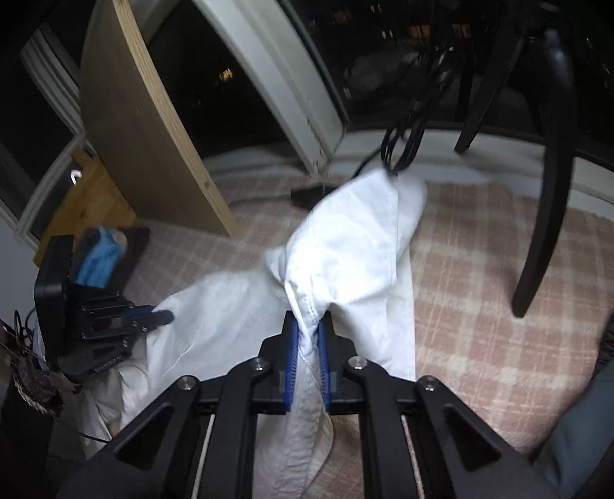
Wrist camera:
the point at (x=286, y=229) camera depth (cm) = 24.7
the point at (x=264, y=156) distance from lens (cm) = 33.9
the point at (x=353, y=206) z distance from camera (cm) = 14.3
spatial distance the point at (x=363, y=342) to the point at (x=505, y=312) (cm) = 10.2
